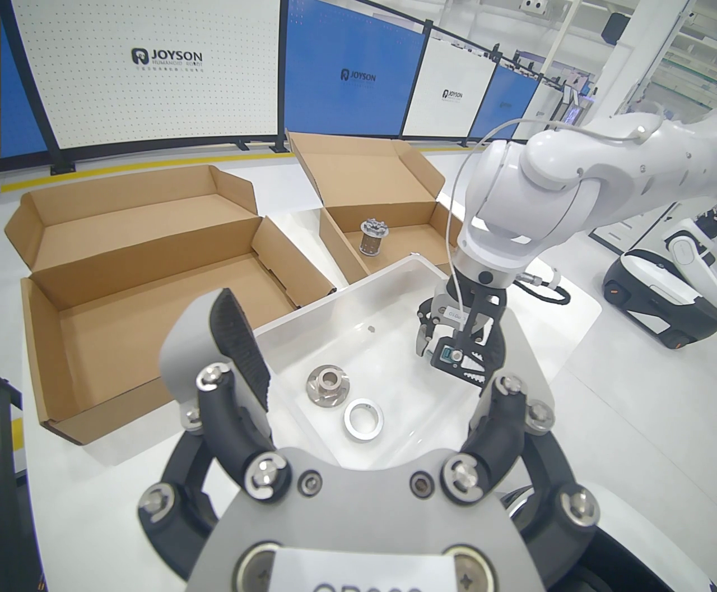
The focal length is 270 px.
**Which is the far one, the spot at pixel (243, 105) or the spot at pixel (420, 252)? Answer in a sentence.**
It would be the spot at pixel (243, 105).

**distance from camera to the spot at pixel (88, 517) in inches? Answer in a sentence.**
Its depth is about 9 inches.

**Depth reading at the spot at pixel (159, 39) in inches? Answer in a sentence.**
The spot at pixel (159, 39) sits about 47 inches away.

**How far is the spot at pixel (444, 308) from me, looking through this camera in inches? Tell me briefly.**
About 13 inches.

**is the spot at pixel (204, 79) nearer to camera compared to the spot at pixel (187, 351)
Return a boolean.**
false

